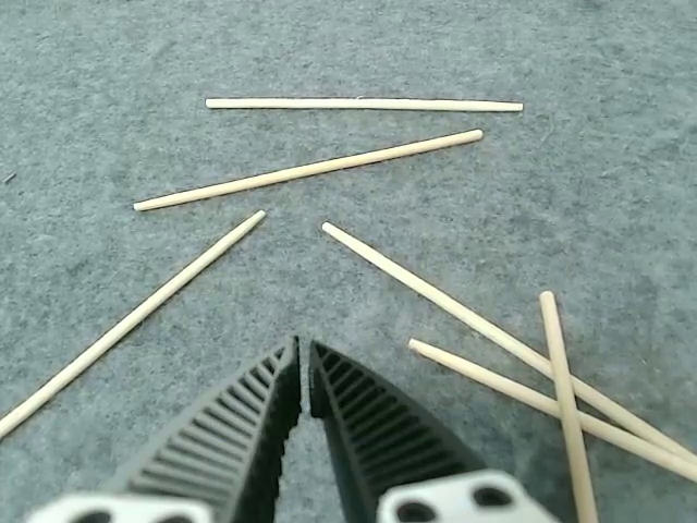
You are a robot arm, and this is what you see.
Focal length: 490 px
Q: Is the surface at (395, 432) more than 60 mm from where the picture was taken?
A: Yes.
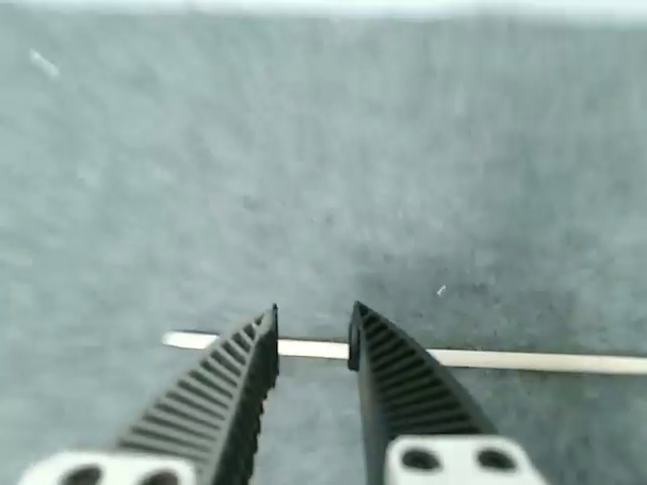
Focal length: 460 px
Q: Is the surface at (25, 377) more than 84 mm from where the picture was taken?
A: Yes.
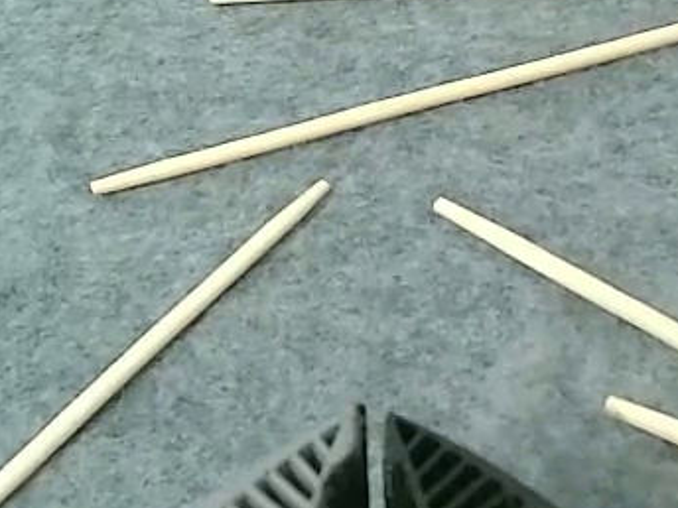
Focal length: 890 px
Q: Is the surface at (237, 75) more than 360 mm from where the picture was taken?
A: No.
